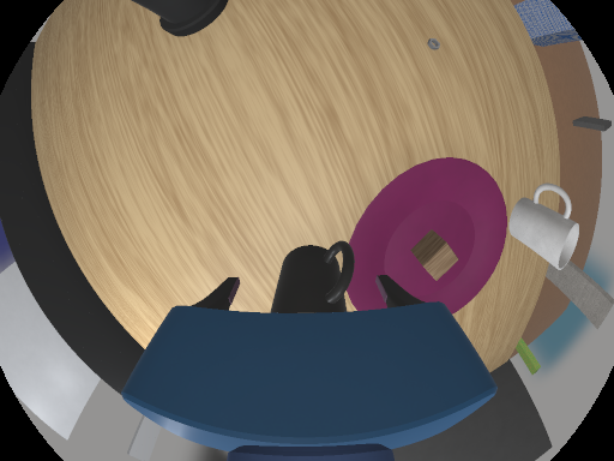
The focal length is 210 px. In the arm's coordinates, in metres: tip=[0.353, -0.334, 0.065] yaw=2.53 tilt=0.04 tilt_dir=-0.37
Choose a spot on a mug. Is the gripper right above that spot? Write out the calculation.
Mug: at (314, 280)
Going straight down, the gripper lands at: (311, 220)
Gap right in the picture ≈ 0.004 m
Gap up in the picture ≈ -0.032 m
Picture right, in the arm's axes = (cos(yaw), sin(yaw)) = (cos(2.53), sin(2.53)) = (-0.819, 0.574)
Picture up, in the arm's axes = (-sin(yaw), cos(yaw)) = (-0.574, -0.819)
Move = gap right × picture right + gap up × picture up = 0.004 × (-0.819, 0.574) + (-0.032) × (-0.574, -0.819) = (0.015, 0.029) m
Goal = tip + move = (0.353, -0.334) + (0.015, 0.029) = (0.368, -0.305) m
Length of the move = √(0.015² + 0.029²) = 0.033 m
Lined up (within 0.02 m)? 0.033 ≥ 0.02, so no
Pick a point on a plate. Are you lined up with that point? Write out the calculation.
Plate: at (419, 210)
Going straight down, the gripper lands at: (311, 220)
Gap right in the picture ≈ 0.125 m
Gap up in the picture ≈ 0.015 m
Picture right, in the arm's axes = (cos(yaw), sin(yaw)) = (cos(2.53), sin(2.53)) = (-0.819, 0.574)
Picture up, in the arm's axes = (-sin(yaw), cos(yaw)) = (-0.574, -0.819)
Move = gap right × picture right + gap up × picture up = 0.125 × (-0.819, 0.574) + 0.015 × (-0.574, -0.819) = (-0.111, 0.059) m
Goal = tip + move = (0.353, -0.334) + (-0.111, 0.059) = (0.242, -0.275) m
Length of the move = √((-0.111)² + 0.059²) = 0.126 m
Lined up (within 0.02 m)? 0.126 ≥ 0.02, so no
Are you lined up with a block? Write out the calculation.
Block: at (434, 255)
Going straight down, the gripper lands at: (311, 220)
Gap right in the picture ≈ 0.135 m
Gap up in the picture ≈ -0.023 m
Picture right, in the arm's axes = (cos(yaw), sin(yaw)) = (cos(2.53), sin(2.53)) = (-0.819, 0.574)
Picture up, in the arm's axes = (-sin(yaw), cos(yaw)) = (-0.574, -0.819)
Move = gap right × picture right + gap up × picture up = 0.135 × (-0.819, 0.574) + (-0.023) × (-0.574, -0.819) = (-0.097, 0.096) m
Goal = tip + move = (0.353, -0.334) + (-0.097, 0.096) = (0.256, -0.238) m
Length of the move = √((-0.097)² + 0.096²) = 0.136 m
Lined up (within 0.02 m)? 0.136 ≥ 0.02, so no
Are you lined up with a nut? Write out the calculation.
Nut: at (432, 46)
Going straight down, the gripper lands at: (311, 220)
Gap right in the picture ≈ 0.137 m
Gap up in the picture ≈ 0.212 m
Picture right, in the arm's axes = (cos(yaw), sin(yaw)) = (cos(2.53), sin(2.53)) = (-0.819, 0.574)
Picture up, in the arm's axes = (-sin(yaw), cos(yaw)) = (-0.574, -0.819)
Move = gap right × picture right + gap up × picture up = 0.137 × (-0.819, 0.574) + 0.212 × (-0.574, -0.819) = (-0.234, -0.095) m
Goal = tip + move = (0.353, -0.334) + (-0.234, -0.095) = (0.119, -0.429) m
Length of the move = √((-0.234)² + (-0.095)²) = 0.253 m
Lined up (within 0.02 m)? 0.253 ≥ 0.02, so no
